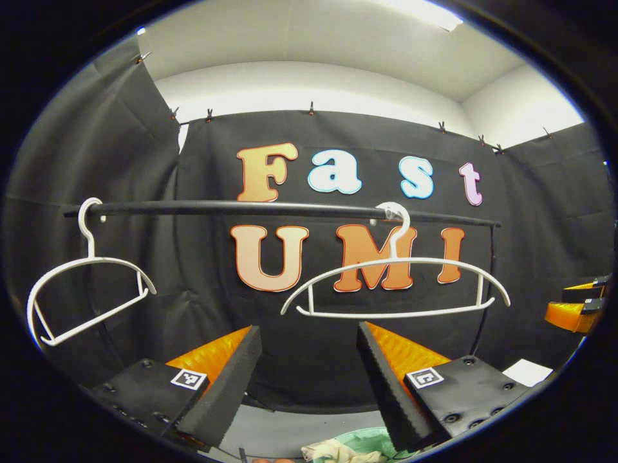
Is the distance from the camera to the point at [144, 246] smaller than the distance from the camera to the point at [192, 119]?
yes
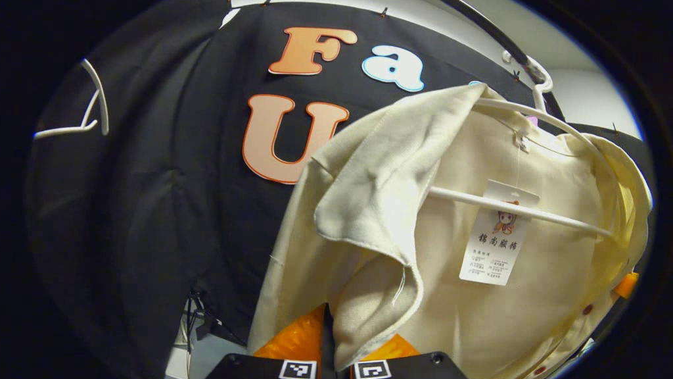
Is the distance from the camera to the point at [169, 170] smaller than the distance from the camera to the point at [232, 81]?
yes
